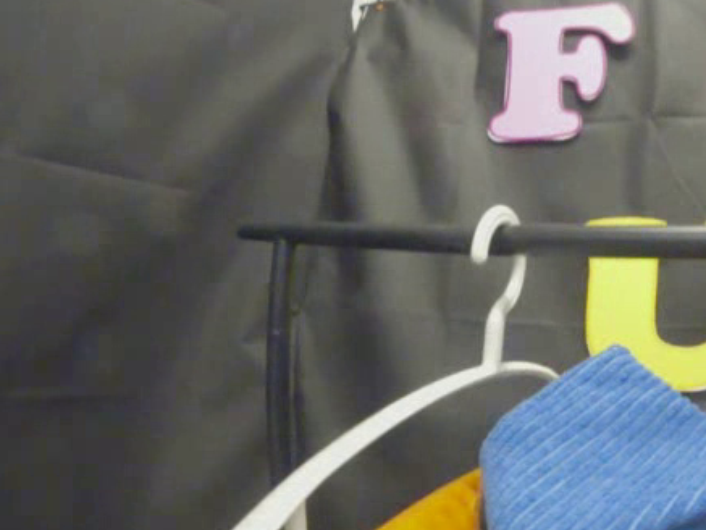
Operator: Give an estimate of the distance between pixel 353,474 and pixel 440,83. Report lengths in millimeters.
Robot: Roughly 846 mm in a straight line.
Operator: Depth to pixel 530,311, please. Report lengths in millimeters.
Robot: Roughly 781 mm.
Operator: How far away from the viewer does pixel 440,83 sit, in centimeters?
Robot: Its depth is about 94 cm.
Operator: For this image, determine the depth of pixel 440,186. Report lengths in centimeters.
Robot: I'd estimate 90 cm.
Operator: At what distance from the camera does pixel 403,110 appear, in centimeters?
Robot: Close to 96 cm.
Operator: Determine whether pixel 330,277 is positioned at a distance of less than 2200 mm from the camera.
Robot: yep
